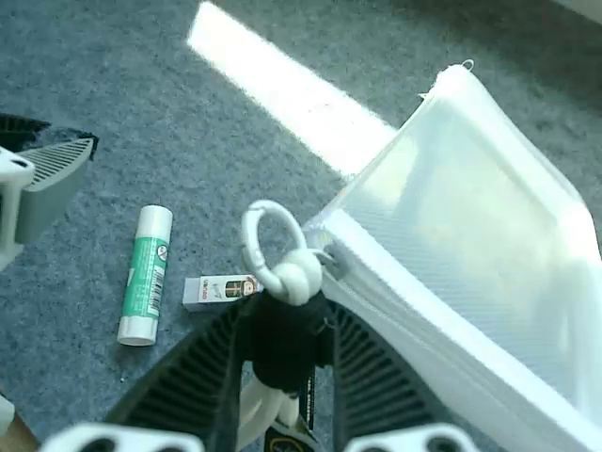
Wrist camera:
<question>What distance is pixel (187, 385) from the camera at? Use inches.</question>
<answer>3.5 inches</answer>
<question>How far back from pixel (585, 351) is pixel (360, 80) along the optical axis? Use inches.</question>
<answer>4.1 inches</answer>
<question>I'd like to know the distance between pixel (198, 68) and pixel (76, 368). Use inches.</question>
<answer>9.5 inches</answer>
<question>How far are pixel (585, 351) and pixel (293, 52) from each other? Use inches.</question>
<answer>11.9 inches</answer>
